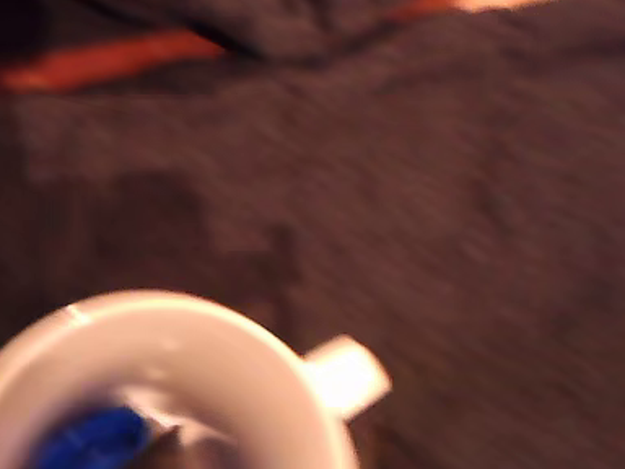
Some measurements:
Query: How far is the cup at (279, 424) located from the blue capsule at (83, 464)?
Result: 4.9 cm
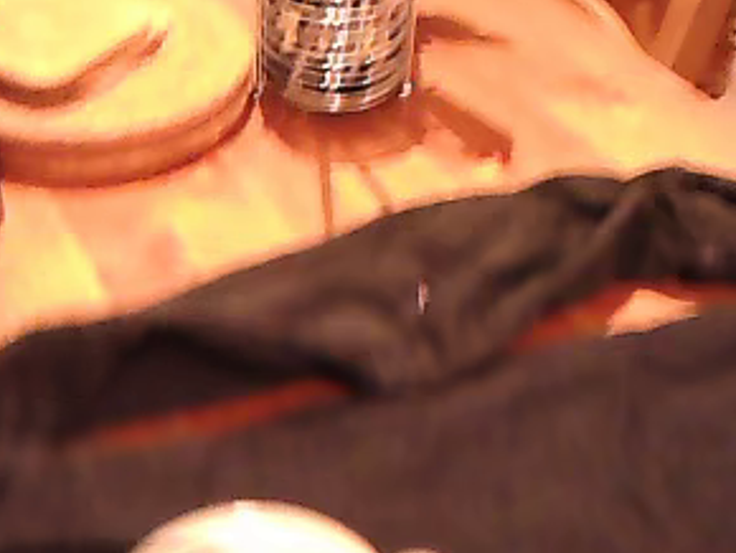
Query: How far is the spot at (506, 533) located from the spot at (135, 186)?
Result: 30.0 cm
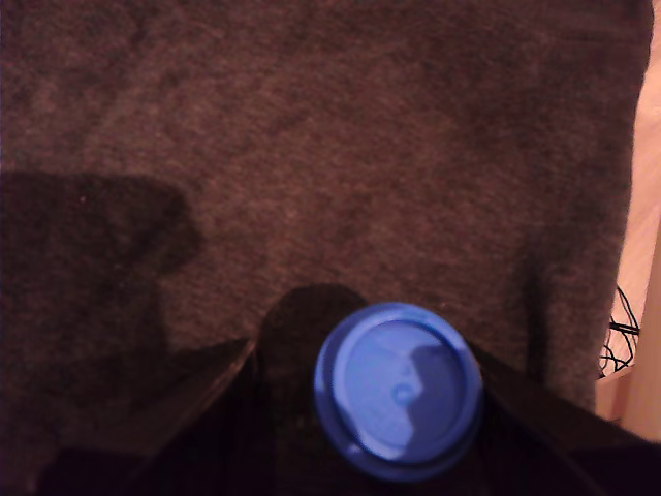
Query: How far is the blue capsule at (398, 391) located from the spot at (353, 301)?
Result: 4.9 cm
